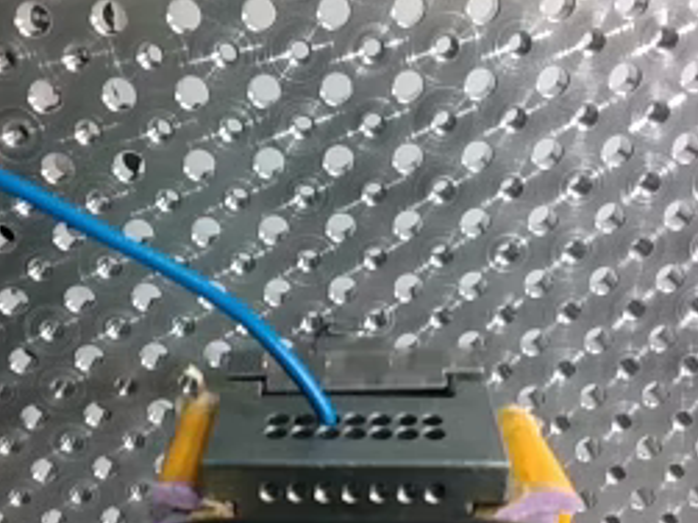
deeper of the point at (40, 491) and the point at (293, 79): the point at (40, 491)
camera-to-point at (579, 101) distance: 240mm
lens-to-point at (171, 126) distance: 238mm
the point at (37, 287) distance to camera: 252mm
